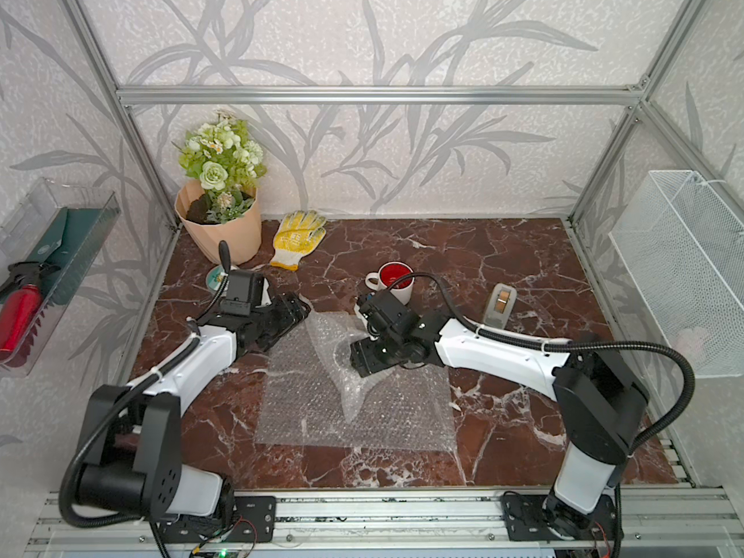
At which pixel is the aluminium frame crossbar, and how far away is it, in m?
(128, 96), 0.951 m
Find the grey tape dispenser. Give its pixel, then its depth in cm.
(501, 301), 99.5 cm
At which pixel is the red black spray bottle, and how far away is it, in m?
(18, 303), 0.617 m
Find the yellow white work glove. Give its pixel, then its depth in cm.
(299, 233), 118.6 cm
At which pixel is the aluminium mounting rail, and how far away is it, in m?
(287, 520), 0.758 m
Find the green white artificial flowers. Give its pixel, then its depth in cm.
(222, 154), 96.1 cm
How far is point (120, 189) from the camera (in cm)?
101.7
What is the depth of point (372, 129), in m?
1.06
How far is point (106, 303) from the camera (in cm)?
96.6
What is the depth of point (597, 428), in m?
0.46
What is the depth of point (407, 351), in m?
0.65
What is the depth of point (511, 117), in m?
1.03
